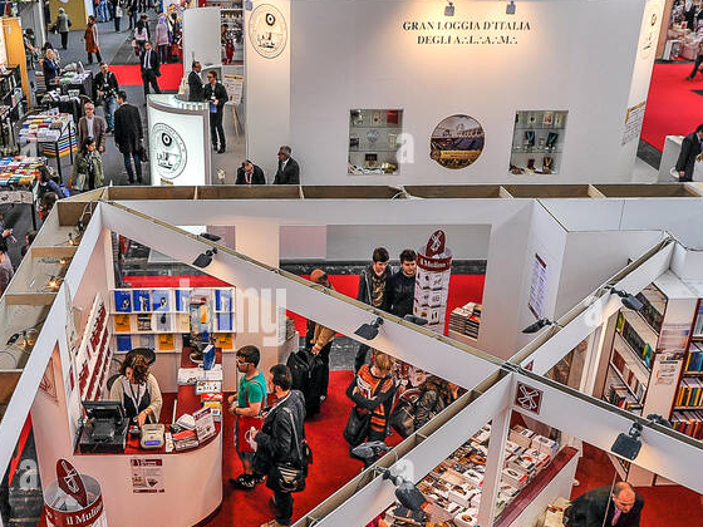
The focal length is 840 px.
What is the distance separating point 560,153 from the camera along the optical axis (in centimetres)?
1198

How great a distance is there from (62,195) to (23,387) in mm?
5912

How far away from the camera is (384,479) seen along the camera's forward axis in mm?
4099

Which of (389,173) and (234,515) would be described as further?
(389,173)

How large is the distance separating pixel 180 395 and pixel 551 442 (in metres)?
3.60

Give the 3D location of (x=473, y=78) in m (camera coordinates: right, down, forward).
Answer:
(1.47, -2.29, 11.47)

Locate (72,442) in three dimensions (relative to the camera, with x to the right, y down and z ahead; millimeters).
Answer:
(-2070, 1321, 5886)

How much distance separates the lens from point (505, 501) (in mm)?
5779

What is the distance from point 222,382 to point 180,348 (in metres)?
0.68

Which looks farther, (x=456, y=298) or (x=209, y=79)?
(x=209, y=79)

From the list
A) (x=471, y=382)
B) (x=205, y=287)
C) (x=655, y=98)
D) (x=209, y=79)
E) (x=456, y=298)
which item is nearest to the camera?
(x=471, y=382)

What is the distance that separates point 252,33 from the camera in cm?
1087

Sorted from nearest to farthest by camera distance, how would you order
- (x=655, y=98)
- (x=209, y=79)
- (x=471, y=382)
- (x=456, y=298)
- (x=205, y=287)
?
(x=471, y=382)
(x=205, y=287)
(x=456, y=298)
(x=209, y=79)
(x=655, y=98)

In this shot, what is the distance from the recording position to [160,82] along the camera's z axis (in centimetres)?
2083

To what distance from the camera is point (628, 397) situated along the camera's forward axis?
24.6 ft

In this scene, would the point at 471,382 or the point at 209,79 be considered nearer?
the point at 471,382

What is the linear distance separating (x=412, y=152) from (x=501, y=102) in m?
1.26

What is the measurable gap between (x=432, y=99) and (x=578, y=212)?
3.84m

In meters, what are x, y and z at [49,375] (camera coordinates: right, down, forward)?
(-2.14, 0.79, 5.64)

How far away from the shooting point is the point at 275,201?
26.8 feet

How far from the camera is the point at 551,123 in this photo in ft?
39.3

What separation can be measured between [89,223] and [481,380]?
3.89 m

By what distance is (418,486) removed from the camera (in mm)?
5827
